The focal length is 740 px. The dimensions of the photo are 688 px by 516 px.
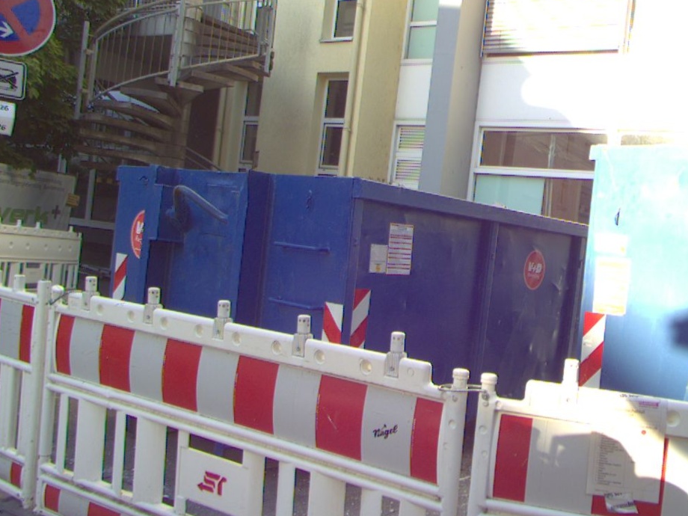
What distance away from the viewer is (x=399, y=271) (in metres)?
4.37

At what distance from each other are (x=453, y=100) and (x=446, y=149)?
0.72m

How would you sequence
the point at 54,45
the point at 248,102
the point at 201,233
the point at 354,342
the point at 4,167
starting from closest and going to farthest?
the point at 354,342
the point at 201,233
the point at 54,45
the point at 4,167
the point at 248,102

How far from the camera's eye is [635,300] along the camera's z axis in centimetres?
367

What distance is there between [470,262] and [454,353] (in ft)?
1.93

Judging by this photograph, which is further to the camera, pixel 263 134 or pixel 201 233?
pixel 263 134

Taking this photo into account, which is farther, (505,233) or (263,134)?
(263,134)

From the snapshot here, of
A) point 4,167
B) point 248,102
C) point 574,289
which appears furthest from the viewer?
point 248,102

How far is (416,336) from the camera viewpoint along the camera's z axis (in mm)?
4535

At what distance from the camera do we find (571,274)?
580 centimetres

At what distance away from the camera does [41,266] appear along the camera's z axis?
34.9 feet

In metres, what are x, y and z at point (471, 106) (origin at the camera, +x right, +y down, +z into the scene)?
(2.03, -2.32, 11.59)

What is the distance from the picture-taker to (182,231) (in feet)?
16.8

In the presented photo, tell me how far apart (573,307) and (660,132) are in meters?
5.21

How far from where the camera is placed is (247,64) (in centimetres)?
1078

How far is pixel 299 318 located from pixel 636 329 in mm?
1881

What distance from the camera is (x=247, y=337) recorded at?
14.8 feet

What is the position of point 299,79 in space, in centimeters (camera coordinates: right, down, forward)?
(-70, -289, 1285)

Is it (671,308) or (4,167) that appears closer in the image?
(671,308)

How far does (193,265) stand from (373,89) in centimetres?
773

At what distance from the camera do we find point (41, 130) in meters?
11.8

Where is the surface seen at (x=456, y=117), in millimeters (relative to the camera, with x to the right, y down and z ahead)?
(1721, -2068, 11228)

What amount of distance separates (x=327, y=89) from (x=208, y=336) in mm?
8538
